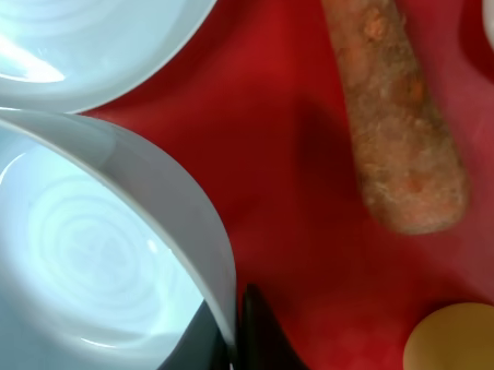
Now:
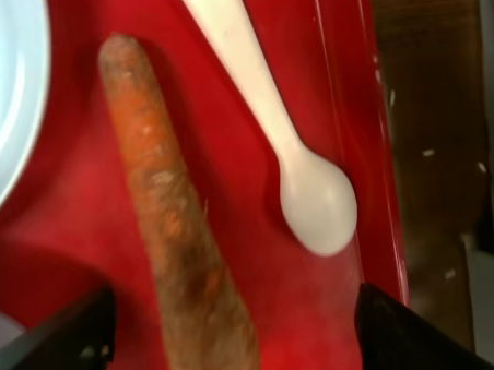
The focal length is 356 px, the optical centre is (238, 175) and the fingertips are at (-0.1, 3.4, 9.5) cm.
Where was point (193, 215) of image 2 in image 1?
[395, 16]
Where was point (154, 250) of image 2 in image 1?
[353, 55]
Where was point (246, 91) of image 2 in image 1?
out of view
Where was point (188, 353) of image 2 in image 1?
[392, 156]
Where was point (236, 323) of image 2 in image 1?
[445, 134]
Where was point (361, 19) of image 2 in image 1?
out of view
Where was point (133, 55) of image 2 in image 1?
out of view
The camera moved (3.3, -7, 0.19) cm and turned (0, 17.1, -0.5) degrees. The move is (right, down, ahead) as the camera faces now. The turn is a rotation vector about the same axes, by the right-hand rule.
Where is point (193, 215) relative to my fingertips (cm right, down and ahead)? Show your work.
In image 1: (395, 16)
Lens distortion: small
Without the rotation = (395, 16) rotated by (0, -17.1, 0.5) degrees = (281, 29)
Disparity in y = 29 − 215 = -186 px
Pixels from centre = 29 − 175 = -146 px
Depth = (focal length × move down − pixels from centre × move ahead) / disparity = (356 × (-7) − (-146) × 0.19) / (-186) = (-2492 − (-27.74)) / (-186) = -2464.26 / (-186) = 13.2 cm
Right of the camera = (x − centre x) × depth / focal length = (193 − 238) × 13.2 / 356 = -1.7 cm
Down from the camera = (y − centre y) × depth / focal length = (215 − 175) × 13.2 / 356 = 1.5 cm
Offset = (right, down, depth) − fingertips = (-1.7, 1.5, 13.2) − (-0.1, 3.4, 9.5) = (-1.6, -1.9, 3.7) cm
Is that point where the fingertips would close? no
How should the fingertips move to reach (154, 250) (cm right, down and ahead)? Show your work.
In image 1: (353, 55)
Lens distortion: small
Without the rotation = (353, 55) rotated by (0, -17.1, 0.5) degrees = (244, 61)
Disparity in y = 61 − 250 = -189 px
Pixels from centre = 61 − 175 = -114 px
Depth = (focal length × move down − pixels from centre × move ahead) / disparity = (356 × (-7) − (-114) × 0.19) / (-189) = (-2492 − (-21.66)) / (-189) = -2470.34 / (-189) = 13.1 cm
Right of the camera = (x − centre x) × depth / focal length = (154 − 238) × 13.1 / 356 = -3.1 cm
Down from the camera = (y − centre y) × depth / focal length = (250 − 175) × 13.1 / 356 = 2.8 cm
Offset = (right, down, depth) − fingertips = (-3.1, 2.8, 13.1) − (-0.1, 3.4, 9.5) = (-3.0, -0.6, 3.6) cm
Is that point where the fingertips would close? no
